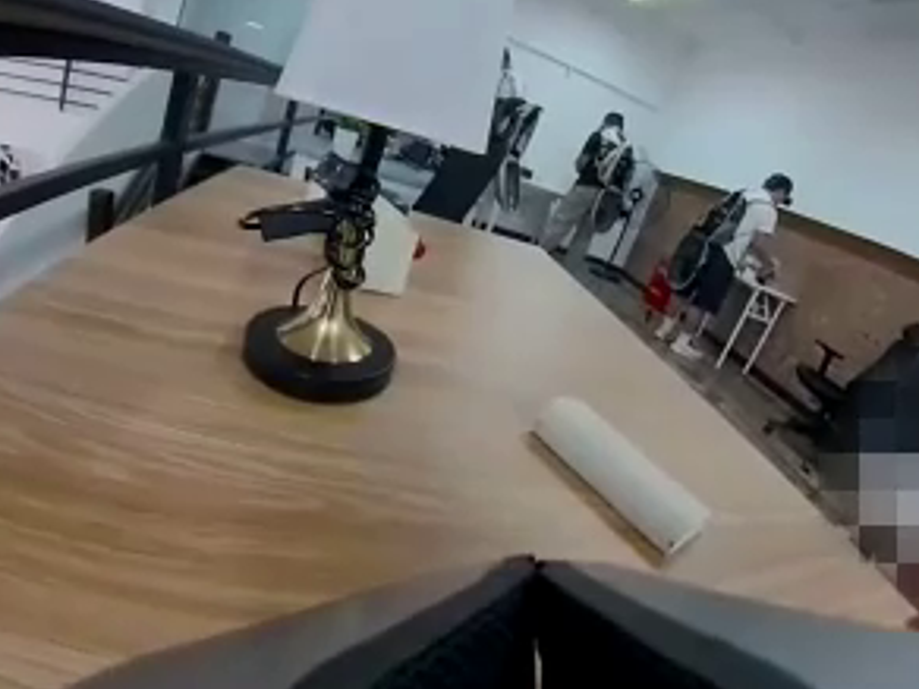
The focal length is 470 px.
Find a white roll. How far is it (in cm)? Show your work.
Position in the image: (618, 473)
Opposite edges: (540, 409), (690, 539)
Span in pixels = √((690 - 540)² + (539 - 409)²) = 198 px
Physical span ≈ 16.6 cm
Depth = focal length · physical span / span in pixels = 470 · 16.6 / 198 = 39.4 cm
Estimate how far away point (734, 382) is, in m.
3.58
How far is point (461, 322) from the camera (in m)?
0.61
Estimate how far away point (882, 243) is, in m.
2.91
